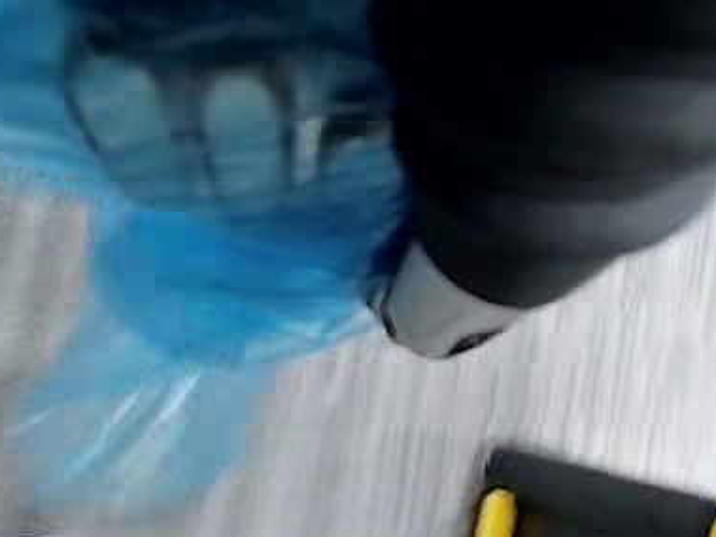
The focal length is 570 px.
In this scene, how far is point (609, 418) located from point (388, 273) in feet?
4.884

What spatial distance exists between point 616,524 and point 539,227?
103.6 centimetres

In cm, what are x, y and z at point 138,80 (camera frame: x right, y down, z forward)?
(-3.5, -3.0, 9.0)

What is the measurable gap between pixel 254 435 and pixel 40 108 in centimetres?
76.1

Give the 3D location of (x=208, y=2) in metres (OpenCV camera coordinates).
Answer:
(-0.020, -0.036, 0.077)

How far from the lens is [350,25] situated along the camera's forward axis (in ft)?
0.244

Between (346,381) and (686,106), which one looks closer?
(686,106)

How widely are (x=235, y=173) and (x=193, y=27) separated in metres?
0.025

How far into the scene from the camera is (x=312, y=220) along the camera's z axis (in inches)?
4.01

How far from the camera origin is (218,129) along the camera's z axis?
3.63 inches

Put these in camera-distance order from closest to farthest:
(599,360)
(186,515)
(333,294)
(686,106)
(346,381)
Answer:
(686,106), (333,294), (186,515), (346,381), (599,360)

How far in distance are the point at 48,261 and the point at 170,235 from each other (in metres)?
0.549

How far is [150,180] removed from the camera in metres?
0.103

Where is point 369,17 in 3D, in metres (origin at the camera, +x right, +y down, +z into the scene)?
(0.001, -0.030, 0.070)

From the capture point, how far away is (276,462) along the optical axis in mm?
821

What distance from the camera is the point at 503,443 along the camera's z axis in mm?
1112

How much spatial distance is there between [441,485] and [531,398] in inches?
11.48

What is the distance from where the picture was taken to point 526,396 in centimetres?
116.3

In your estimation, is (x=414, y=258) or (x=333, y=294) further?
(x=333, y=294)

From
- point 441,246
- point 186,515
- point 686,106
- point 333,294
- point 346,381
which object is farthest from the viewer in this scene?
point 346,381

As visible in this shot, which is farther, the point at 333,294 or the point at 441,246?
the point at 333,294

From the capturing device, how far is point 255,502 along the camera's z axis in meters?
0.804

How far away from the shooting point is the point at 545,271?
0.244ft
